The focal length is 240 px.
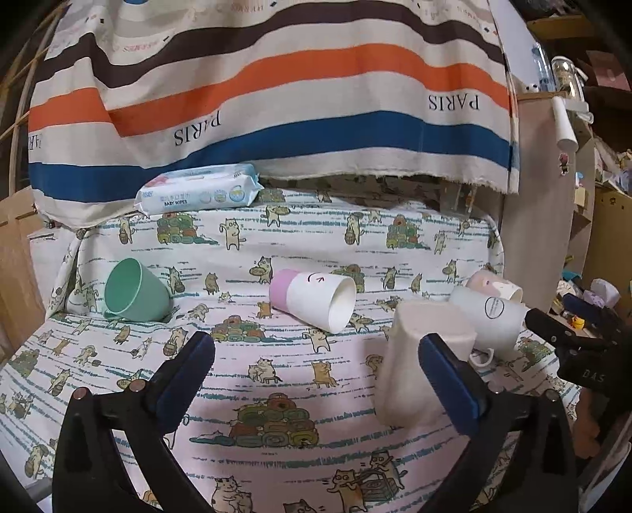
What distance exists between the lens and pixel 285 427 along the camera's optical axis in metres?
0.179

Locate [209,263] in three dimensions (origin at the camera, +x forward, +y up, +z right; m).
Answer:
(0.376, 0.000, -0.173)

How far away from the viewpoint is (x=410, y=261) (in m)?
0.454

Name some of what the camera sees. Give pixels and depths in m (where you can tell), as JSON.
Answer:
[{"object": "striped hanging cloth", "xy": [276, 98], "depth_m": 0.353}, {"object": "beige square cup", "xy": [418, 367]}, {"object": "green cup", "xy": [134, 292]}, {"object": "pink-and-white cup", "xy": [316, 295], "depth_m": 0.303}]

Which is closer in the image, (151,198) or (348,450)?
(348,450)

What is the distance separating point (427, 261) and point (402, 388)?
1.181 feet

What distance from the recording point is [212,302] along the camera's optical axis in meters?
0.370

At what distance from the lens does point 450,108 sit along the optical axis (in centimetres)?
36.4

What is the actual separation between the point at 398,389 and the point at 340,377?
9.1 centimetres

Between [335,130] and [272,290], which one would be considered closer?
[272,290]

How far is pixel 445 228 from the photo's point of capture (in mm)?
449

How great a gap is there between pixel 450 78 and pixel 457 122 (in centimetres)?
10.4

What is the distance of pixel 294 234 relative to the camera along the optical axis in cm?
38.8

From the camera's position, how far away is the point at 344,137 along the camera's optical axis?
387 mm

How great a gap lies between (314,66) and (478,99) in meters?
0.317

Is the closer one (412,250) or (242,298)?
(242,298)

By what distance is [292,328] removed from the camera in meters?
0.332

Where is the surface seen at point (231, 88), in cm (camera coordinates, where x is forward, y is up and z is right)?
(34.6, 32.5, -15.4)
